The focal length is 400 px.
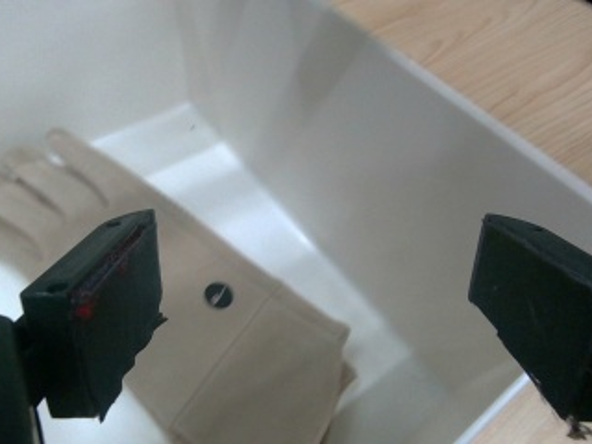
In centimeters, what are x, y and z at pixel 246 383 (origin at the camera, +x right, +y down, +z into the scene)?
(-2.4, 7.8, 19.3)

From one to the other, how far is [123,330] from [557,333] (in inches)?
3.20

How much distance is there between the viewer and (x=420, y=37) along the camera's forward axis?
41.6 centimetres

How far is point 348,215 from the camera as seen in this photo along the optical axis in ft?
0.715

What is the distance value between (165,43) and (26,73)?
8.9cm

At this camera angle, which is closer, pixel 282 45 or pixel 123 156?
pixel 282 45

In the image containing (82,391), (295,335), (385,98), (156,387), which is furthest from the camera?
(295,335)

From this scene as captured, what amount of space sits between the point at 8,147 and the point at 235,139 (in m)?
0.149

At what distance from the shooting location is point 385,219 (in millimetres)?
195

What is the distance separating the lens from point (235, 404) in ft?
0.615

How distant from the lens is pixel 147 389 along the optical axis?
0.182 m

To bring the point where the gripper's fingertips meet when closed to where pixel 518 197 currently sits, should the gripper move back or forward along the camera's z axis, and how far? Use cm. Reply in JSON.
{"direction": "forward", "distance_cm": 2.3}

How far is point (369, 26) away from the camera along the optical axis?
42.2 centimetres

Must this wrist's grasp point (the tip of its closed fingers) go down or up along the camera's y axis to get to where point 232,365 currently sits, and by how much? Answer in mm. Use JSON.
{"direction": "down", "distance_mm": 63}

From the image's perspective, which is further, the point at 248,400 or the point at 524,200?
the point at 248,400

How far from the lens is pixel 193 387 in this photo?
18.7 centimetres

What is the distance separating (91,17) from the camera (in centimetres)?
23.3

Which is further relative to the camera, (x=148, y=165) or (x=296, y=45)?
(x=148, y=165)

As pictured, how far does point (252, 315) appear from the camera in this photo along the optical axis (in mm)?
211

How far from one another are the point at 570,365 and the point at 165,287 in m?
0.180

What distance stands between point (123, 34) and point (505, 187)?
0.240 meters

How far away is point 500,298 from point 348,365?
13.8cm

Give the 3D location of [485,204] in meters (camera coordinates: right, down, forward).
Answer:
(0.069, -0.006, 0.149)

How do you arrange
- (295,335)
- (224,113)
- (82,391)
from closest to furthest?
(82,391) < (295,335) < (224,113)

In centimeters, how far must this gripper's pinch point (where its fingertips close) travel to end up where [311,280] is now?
13.2

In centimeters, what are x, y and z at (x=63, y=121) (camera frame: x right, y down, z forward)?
(-15.8, -6.9, 26.5)

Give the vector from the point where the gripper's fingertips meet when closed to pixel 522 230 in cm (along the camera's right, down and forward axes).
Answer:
(4.4, -0.6, -2.5)
